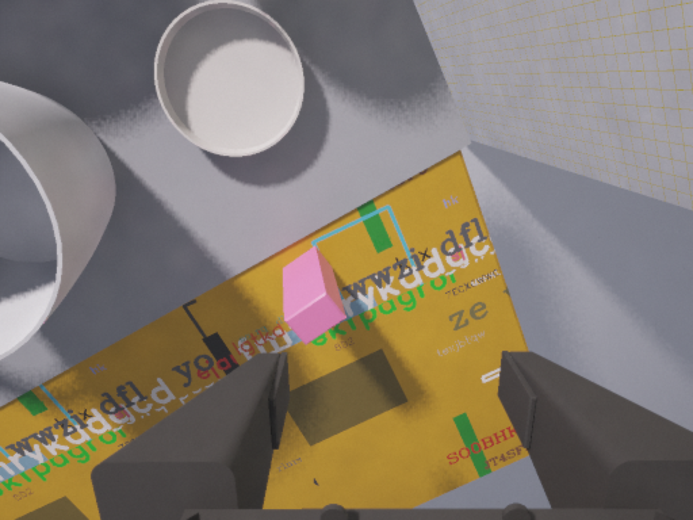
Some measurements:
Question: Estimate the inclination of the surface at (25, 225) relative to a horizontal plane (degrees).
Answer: about 0 degrees

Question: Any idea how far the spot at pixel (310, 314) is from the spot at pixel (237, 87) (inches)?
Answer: about 4 in

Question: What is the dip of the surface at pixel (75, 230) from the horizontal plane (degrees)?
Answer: about 87 degrees

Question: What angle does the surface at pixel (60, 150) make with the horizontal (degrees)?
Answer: about 85 degrees

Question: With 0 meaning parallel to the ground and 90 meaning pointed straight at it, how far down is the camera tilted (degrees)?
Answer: about 67 degrees

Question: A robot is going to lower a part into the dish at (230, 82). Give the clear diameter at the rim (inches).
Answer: about 2 in

